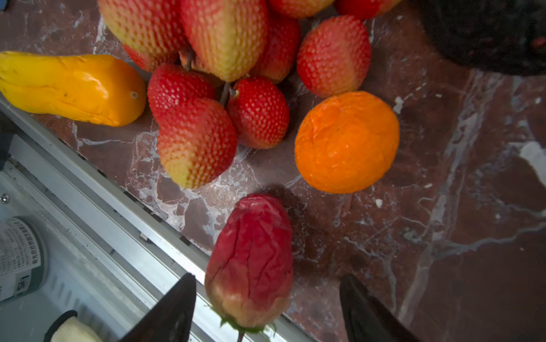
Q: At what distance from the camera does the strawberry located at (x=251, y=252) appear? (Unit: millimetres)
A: 96
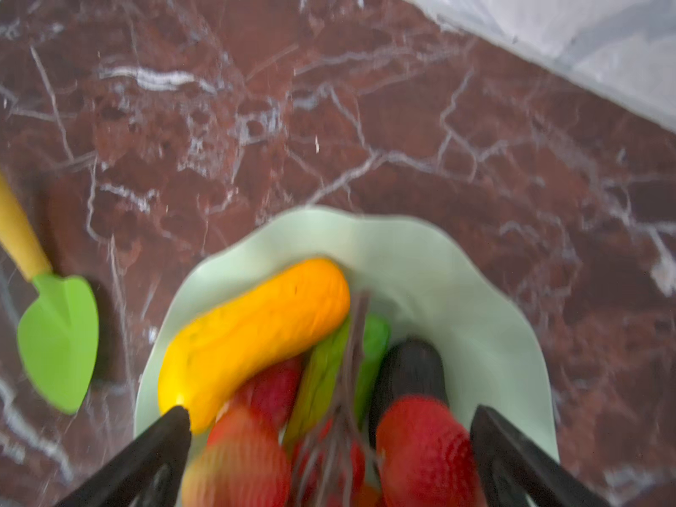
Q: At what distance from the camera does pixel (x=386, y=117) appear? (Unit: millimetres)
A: 251
